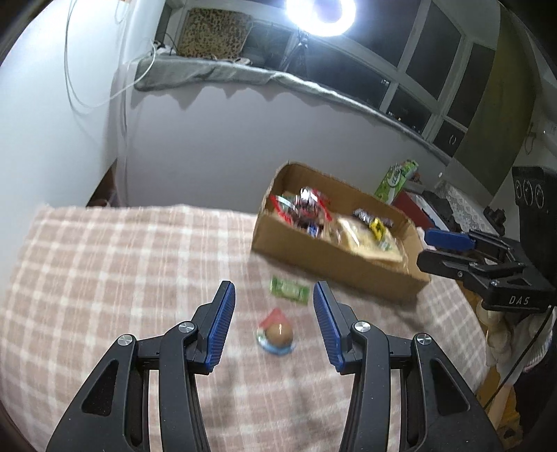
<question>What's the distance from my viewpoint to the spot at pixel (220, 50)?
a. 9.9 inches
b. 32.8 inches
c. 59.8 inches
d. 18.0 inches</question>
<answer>b</answer>
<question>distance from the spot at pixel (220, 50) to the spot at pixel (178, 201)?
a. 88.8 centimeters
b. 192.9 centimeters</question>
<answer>a</answer>
